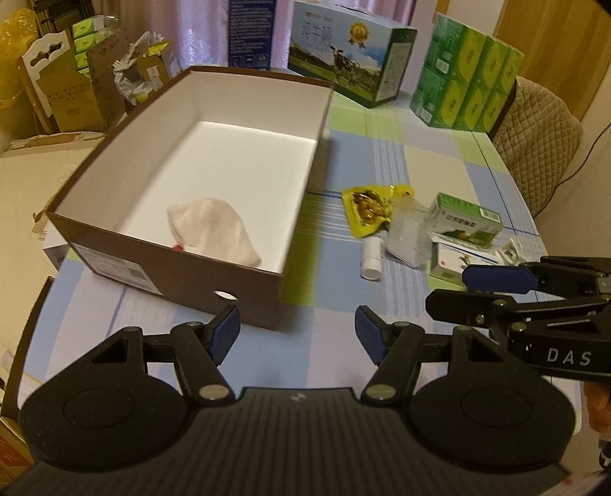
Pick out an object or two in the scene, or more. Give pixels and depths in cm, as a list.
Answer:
- green carton (468, 221): 35.3 cm
- bench (344, 160): 45.5 cm
- small white bottle (372, 260): 32.0 cm
- crumpled white cloth (214, 229): 29.0 cm
- brown shoebox (183, 275): 21.4 cm
- milk carton case (351, 50): 50.2 cm

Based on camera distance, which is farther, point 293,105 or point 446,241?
point 293,105

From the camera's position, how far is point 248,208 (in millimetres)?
371

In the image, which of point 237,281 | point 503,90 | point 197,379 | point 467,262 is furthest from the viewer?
point 503,90

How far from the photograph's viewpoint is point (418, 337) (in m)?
0.090

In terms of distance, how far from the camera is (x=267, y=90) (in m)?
0.408

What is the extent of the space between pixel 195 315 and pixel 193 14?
1588 mm

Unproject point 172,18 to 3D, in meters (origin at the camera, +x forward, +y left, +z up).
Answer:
(1.075, 0.697, 1.212)

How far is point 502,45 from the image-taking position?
395mm

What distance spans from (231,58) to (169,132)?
20.9 cm

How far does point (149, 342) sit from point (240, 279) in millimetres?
116

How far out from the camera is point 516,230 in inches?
16.61

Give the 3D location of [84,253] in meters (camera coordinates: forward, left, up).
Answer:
(0.236, 0.225, -0.013)

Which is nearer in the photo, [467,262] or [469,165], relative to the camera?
[467,262]

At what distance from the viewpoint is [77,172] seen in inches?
8.93

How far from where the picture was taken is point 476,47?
1.319ft

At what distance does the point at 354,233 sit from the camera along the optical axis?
36.9 cm

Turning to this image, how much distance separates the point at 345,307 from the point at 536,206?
3.321 ft
